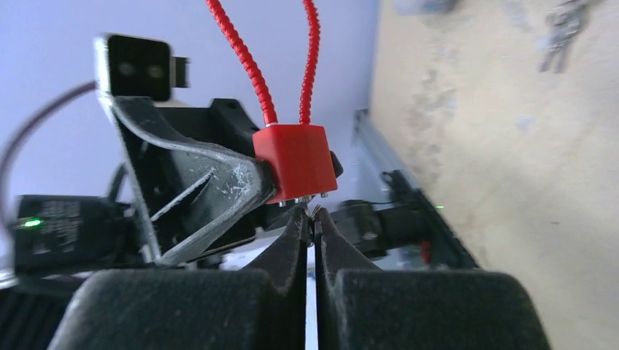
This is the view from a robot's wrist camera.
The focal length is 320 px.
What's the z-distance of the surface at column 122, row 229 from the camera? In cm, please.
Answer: About 23.2cm.
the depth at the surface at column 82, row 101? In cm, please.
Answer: About 53.5cm.
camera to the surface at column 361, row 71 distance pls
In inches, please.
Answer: Close to 24.6in.
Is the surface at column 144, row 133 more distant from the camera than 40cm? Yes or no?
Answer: No.
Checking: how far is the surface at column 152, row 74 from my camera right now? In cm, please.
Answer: It's 21.5cm away.
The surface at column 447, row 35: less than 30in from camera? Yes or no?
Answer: Yes.
